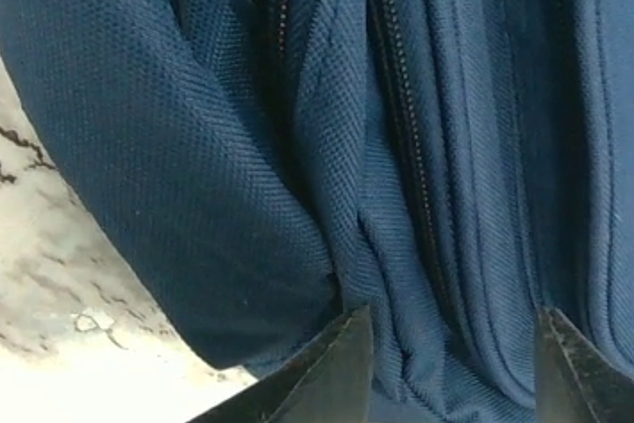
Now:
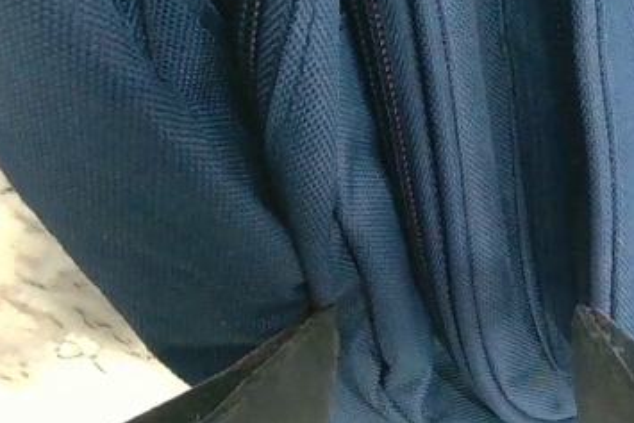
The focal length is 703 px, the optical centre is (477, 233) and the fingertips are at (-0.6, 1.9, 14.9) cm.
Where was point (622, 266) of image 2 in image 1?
[618, 241]
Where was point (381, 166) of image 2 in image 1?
[389, 145]
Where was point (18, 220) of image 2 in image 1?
[40, 196]
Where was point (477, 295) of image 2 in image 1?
[484, 270]
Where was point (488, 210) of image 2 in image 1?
[494, 187]
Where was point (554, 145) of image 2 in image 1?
[552, 128]
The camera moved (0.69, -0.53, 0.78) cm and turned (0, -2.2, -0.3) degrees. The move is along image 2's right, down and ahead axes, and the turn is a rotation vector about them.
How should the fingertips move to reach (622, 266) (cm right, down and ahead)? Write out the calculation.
In image 1: (618, 241)
Lens distortion: small
With the camera's turn undone = (618, 241) rotated by (0, 2.2, 0.3) degrees = (646, 242)
Shift in x = 646 − 622 = 24 px
Pixels from centre = 646 − 477 = 169 px
Depth = (focal length × move right − pixels from centre × move ahead) / shift = (703 × 0.69 − 169 × 0.78) / 24 = (485.07 − 131.82) / 24 = 353.25 / 24 = 14.7 cm
Right of the camera = (x − centre x) × depth / focal length = (622 − 477) × 14.7 / 703 = 3.0 cm
Down from the camera = (y − centre y) × depth / focal length = (266 − 233) × 14.7 / 703 = 0.7 cm
From the fingertips = (right, down, depth) − fingertips = (3.0, 0.7, 14.7) − (-0.6, 1.9, 14.9) = (3.6, -1.2, -0.2) cm
Between the fingers? maybe
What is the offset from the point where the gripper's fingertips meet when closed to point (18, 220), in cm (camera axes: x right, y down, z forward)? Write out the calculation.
In image 1: (40, 196)
Lens distortion: small
With the camera's turn undone = (40, 196) rotated by (0, 2.2, 0.3) degrees = (77, 195)
Shift in x = 77 − 18 = 59 px
Pixels from centre = 77 − 477 = -400 px
Depth = (focal length × move right − pixels from centre × move ahead) / shift = (703 × 0.69 − (-400) × 0.78) / 59 = (485.07 − (-312)) / 59 = 797.07 / 59 = 13.5 cm
Right of the camera = (x − centre x) × depth / focal length = (18 − 477) × 13.5 / 703 = -8.8 cm
Down from the camera = (y − centre y) × depth / focal length = (220 − 233) × 13.5 / 703 = -0.2 cm
From the fingertips = (right, down, depth) − fingertips = (-8.8, -0.2, 13.5) − (-0.6, 1.9, 14.9) = (-8.2, -2.1, -1.4) cm
Between the fingers? no
